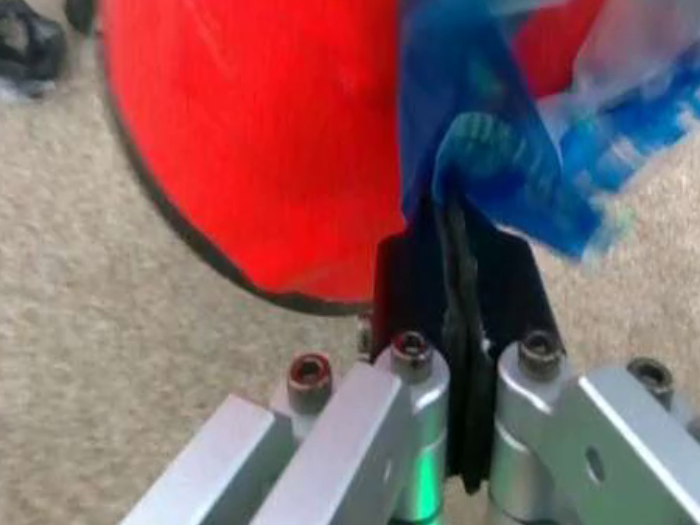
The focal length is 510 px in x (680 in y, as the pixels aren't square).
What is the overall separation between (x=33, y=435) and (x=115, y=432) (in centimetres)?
3.7

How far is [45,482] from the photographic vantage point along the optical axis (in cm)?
26.3

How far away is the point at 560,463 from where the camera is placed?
0.079 metres

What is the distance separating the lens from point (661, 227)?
1.453 ft

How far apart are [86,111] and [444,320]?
1.065 feet

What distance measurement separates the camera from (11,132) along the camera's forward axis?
1.078ft

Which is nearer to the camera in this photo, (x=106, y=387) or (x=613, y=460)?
(x=613, y=460)

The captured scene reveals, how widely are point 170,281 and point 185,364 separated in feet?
0.134

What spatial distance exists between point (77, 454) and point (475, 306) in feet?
0.796

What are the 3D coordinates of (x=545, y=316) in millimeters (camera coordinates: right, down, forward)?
(39, 8, 98)

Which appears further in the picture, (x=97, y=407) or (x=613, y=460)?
(x=97, y=407)

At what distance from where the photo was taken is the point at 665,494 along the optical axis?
59 millimetres

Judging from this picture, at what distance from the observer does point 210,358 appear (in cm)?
30.4

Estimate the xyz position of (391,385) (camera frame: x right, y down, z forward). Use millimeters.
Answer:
(7, 14, 77)

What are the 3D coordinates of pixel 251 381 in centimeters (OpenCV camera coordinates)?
(-5.6, 5.1, 30.5)

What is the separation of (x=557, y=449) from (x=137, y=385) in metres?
0.258

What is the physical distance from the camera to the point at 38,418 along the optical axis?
27.3 cm

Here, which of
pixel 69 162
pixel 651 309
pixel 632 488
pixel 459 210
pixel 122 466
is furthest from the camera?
pixel 651 309

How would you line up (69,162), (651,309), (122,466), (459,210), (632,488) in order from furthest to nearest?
(651,309) → (69,162) → (122,466) → (459,210) → (632,488)

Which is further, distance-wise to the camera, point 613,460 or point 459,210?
point 459,210

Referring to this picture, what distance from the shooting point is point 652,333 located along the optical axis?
38.9 cm

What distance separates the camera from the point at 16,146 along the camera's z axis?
32.6 centimetres
